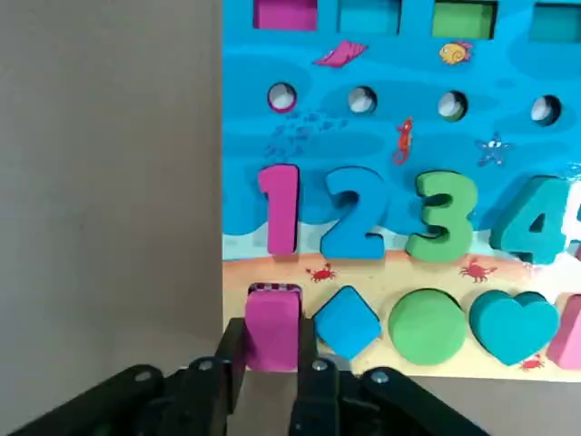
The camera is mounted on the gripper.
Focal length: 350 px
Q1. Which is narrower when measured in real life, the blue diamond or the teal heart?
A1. The blue diamond

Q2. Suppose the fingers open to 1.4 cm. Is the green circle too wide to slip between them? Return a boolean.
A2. True

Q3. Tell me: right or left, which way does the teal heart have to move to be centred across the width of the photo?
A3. Left

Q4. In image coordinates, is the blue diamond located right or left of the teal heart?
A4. Left

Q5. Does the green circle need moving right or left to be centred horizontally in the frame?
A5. Left

